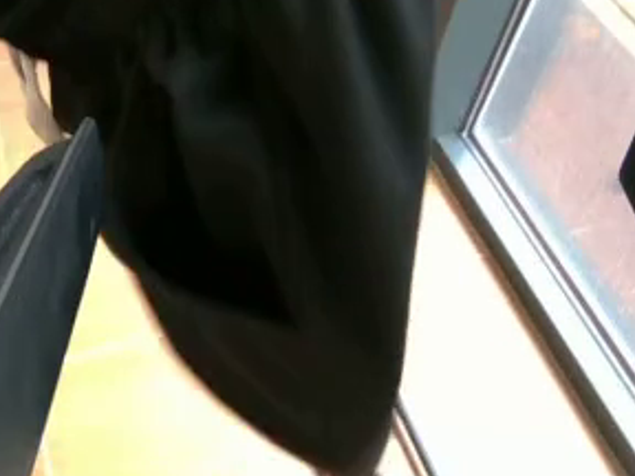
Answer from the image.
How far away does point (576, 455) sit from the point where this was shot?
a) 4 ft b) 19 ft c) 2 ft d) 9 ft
a)
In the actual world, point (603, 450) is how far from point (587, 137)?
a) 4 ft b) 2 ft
b)
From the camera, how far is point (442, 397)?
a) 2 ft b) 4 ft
b)
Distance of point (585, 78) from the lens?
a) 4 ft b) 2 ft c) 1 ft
a)
